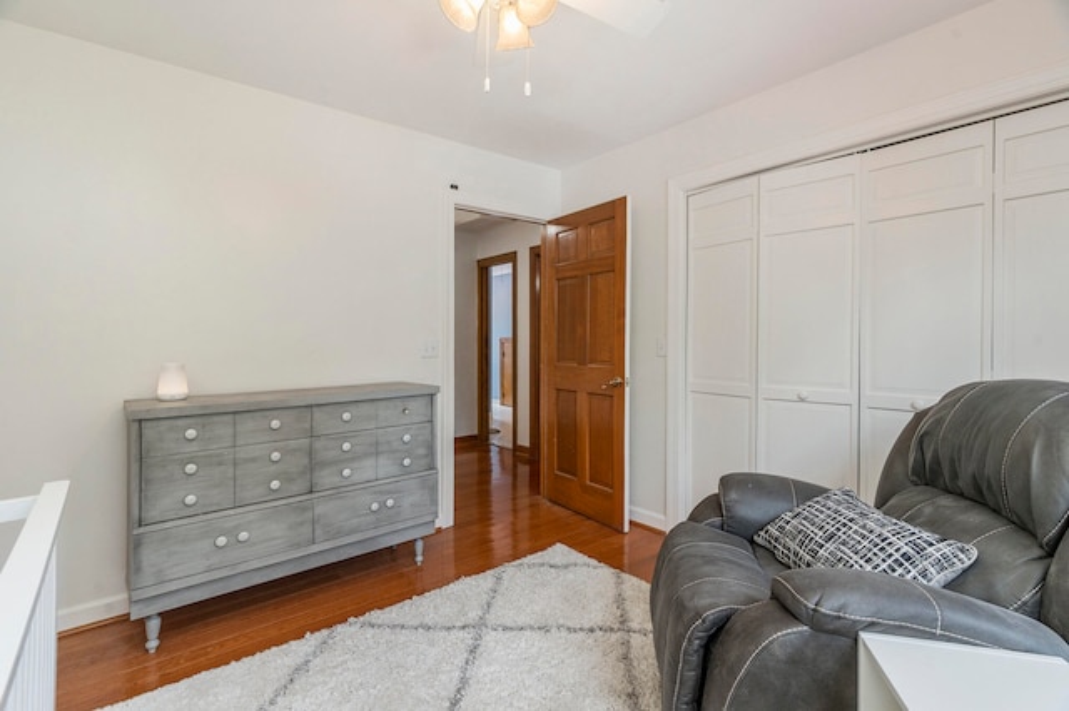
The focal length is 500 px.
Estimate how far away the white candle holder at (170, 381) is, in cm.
217.4
